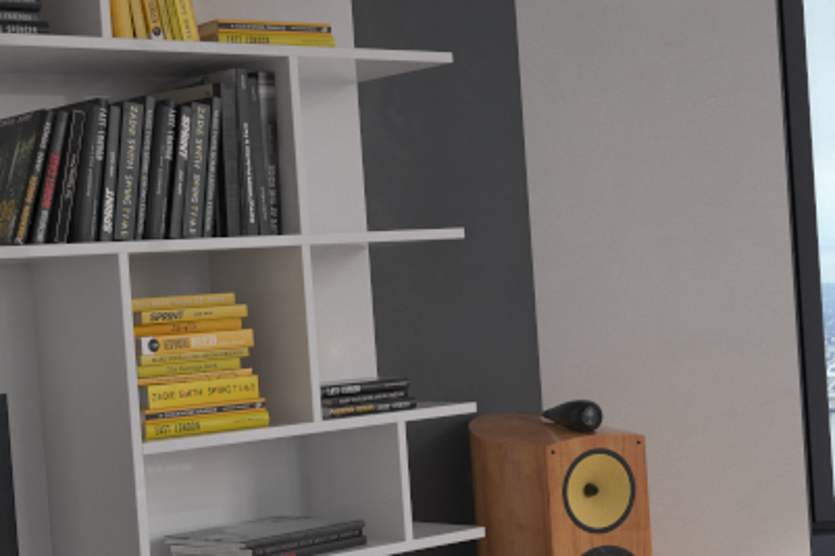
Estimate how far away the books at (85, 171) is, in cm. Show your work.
Edges: (92, 100), (79, 242)
Actual span: about 25.0 cm
Span in pixels = sqrt((92 - 79)^2 + (242 - 100)^2) = 143 px
Focal length: about 1850 px
Depth = focal length * actual span / span in pixels = 1850 * 25.0 / 143 = 323.4 cm
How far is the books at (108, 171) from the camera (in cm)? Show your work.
Edges: (112, 102), (107, 241)
Actual span: about 24.6 cm
Span in pixels = sqrt((112 - 107)^2 + (241 - 102)^2) = 139 px
Depth = focal length * actual span / span in pixels = 1850 * 24.6 / 139 = 327.4 cm
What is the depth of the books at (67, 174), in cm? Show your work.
Edges: (77, 106), (57, 242)
Actual span: about 24.0 cm
Span in pixels = sqrt((77 - 57)^2 + (242 - 106)^2) = 137 px
Depth = focal length * actual span / span in pixels = 1850 * 24.0 / 137 = 324.1 cm
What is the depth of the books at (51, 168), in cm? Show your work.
Edges: (64, 108), (36, 244)
Actual span: about 24.1 cm
Span in pixels = sqrt((64 - 36)^2 + (244 - 108)^2) = 139 px
Depth = focal length * actual span / span in pixels = 1850 * 24.1 / 139 = 320.8 cm
